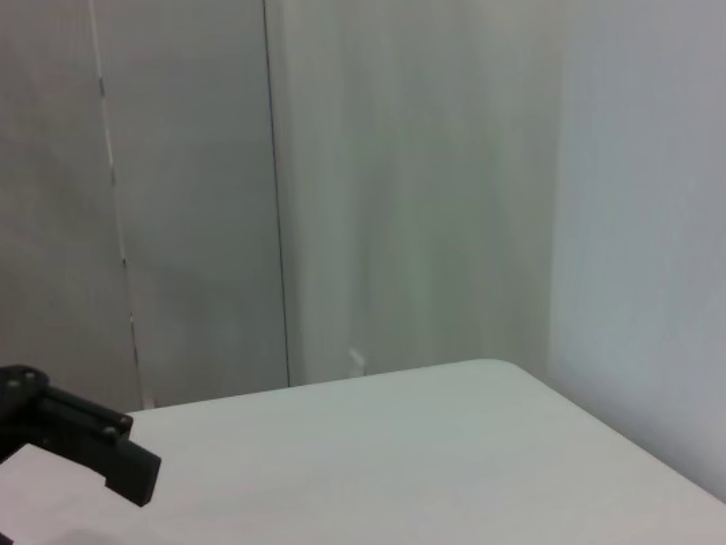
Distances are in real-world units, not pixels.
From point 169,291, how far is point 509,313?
3.292 ft

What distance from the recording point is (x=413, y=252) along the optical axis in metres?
1.101

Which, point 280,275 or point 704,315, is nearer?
point 704,315

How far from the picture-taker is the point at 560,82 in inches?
30.18

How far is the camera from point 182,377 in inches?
70.08

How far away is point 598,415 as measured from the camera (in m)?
0.763

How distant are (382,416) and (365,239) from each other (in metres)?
0.557

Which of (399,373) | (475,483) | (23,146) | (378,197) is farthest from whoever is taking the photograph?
(23,146)

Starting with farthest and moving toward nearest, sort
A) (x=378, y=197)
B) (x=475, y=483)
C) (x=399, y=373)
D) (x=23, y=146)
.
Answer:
1. (x=23, y=146)
2. (x=378, y=197)
3. (x=399, y=373)
4. (x=475, y=483)

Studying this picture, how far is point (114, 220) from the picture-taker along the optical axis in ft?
5.478

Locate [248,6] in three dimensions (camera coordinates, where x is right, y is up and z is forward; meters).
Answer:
(-0.220, 0.514, 1.623)

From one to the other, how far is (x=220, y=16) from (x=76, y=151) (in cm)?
37.8

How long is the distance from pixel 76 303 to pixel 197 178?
0.350 m

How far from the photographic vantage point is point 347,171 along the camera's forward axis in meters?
1.300

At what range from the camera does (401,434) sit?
693 millimetres

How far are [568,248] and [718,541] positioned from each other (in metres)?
0.319

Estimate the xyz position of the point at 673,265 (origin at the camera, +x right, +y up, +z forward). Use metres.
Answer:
(0.247, 0.005, 0.647)

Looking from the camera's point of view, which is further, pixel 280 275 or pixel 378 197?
pixel 280 275

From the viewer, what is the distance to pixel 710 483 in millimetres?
628

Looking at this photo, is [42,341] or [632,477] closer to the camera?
[632,477]

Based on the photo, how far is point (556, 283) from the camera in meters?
0.803

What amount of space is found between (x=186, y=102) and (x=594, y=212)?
3.602ft

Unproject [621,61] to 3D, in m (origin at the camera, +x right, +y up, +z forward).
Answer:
(0.215, 0.175, 0.683)
